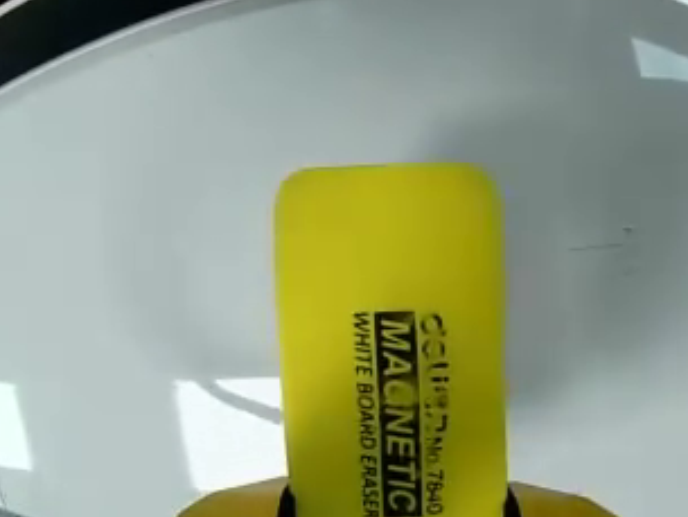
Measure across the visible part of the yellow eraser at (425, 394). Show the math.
True span ≈ 4.3 cm
Edges: (284, 399), (503, 392)
Span in the image = sqrt((503 - 284)^2 + (399 - 392)^2) = 219 px
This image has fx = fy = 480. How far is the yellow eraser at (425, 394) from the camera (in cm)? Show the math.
Depth = focal length * true span / span in the image = 480 * 4.3 / 219 = 9.4 cm
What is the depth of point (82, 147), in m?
0.202
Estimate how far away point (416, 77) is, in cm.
19.5
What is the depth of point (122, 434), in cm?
20.0
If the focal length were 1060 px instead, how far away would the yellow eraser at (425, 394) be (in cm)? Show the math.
Depth = focal length * true span / span in the image = 1060 * 4.3 / 219 = 20.8 cm
